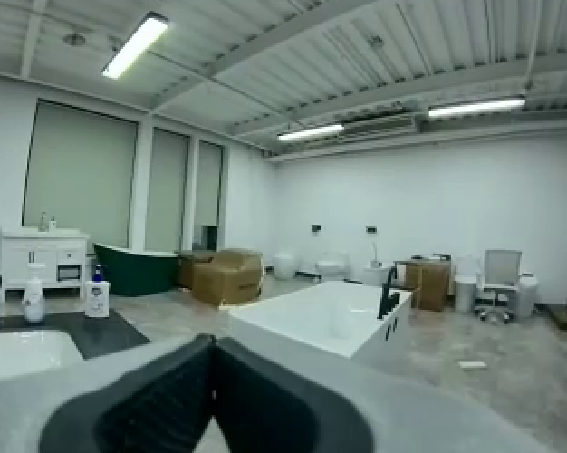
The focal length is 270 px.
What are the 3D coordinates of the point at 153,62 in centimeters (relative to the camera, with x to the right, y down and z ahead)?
(-147.0, -196.1, 266.8)

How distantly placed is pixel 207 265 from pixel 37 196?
2.52m

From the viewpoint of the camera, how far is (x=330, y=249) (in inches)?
220.00

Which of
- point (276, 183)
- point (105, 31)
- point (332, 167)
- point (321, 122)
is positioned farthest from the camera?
point (276, 183)

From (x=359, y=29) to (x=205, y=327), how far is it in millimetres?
3299

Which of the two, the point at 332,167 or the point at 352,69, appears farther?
the point at 332,167

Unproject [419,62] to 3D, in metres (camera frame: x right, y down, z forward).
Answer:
(1.626, -1.787, 2.802)

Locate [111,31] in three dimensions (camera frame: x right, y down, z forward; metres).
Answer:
(-1.600, -1.935, 1.957)

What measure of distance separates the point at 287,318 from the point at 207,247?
362.7 centimetres

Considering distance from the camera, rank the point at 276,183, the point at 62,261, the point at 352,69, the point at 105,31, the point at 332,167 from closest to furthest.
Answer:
1. the point at 105,31
2. the point at 62,261
3. the point at 352,69
4. the point at 332,167
5. the point at 276,183

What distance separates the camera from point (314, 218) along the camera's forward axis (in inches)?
228.29

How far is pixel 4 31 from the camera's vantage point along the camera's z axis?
57.00 inches

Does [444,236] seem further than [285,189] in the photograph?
No

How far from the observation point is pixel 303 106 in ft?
13.55

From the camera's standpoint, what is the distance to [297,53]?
8.892ft

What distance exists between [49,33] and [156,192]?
9.331ft

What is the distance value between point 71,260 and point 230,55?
9.871 feet

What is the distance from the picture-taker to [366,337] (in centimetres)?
135.8

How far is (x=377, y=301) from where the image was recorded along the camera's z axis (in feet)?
7.70

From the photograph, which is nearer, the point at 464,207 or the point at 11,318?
the point at 11,318

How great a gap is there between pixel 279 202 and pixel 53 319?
226.71 inches

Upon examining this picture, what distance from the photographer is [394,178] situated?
488.0 centimetres

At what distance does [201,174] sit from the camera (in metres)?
4.95
